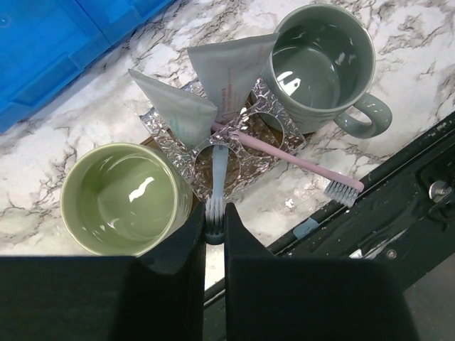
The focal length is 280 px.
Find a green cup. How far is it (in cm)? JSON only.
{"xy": [125, 199], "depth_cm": 29.5}
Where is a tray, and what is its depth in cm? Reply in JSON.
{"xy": [249, 158], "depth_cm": 23.0}
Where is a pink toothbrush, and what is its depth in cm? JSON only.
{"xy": [284, 158], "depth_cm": 21.4}
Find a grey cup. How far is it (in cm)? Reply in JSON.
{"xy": [323, 67], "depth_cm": 30.4}
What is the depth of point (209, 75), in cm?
17.2
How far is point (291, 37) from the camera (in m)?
0.267
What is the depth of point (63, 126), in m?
0.325
